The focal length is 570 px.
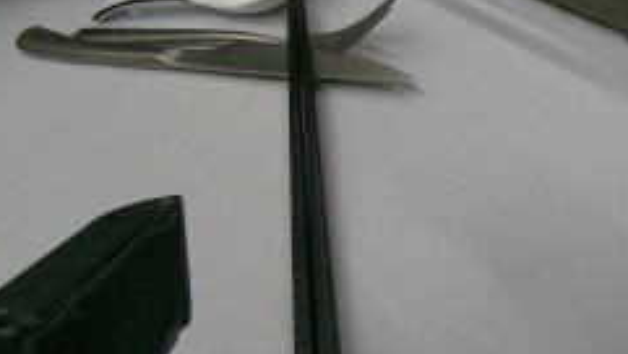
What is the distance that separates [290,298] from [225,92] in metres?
0.117

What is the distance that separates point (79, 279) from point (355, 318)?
10.9 centimetres

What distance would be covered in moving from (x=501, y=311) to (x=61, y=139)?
204 millimetres

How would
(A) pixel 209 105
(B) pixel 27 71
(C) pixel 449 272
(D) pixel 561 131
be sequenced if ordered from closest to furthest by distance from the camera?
1. (C) pixel 449 272
2. (D) pixel 561 131
3. (A) pixel 209 105
4. (B) pixel 27 71

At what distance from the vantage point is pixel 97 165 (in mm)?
244

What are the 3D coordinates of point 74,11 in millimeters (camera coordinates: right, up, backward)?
(-139, 97, -354)

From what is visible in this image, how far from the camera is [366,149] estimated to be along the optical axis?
0.686 ft

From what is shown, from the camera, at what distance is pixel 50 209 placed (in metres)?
0.233

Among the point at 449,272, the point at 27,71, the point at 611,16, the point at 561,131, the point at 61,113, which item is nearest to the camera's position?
the point at 449,272

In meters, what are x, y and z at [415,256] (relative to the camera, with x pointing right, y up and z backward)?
(0.031, -0.024, -0.171)

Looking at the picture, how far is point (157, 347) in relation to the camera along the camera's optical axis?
0.258 ft

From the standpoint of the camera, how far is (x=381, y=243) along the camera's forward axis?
0.178 m

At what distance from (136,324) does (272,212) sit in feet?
0.418

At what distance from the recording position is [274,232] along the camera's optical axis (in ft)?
0.633

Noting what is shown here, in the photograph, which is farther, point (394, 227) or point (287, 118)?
point (287, 118)

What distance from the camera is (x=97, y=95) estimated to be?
0.283 m

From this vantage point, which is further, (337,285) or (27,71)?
(27,71)

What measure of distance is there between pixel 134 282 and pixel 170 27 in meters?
0.262

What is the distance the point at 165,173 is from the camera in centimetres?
23.0

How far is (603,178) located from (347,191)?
8.5 centimetres

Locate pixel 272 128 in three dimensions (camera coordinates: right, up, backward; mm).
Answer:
(-16, 19, -232)

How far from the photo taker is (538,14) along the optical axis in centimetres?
23.9

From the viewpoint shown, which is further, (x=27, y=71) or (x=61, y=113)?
(x=27, y=71)
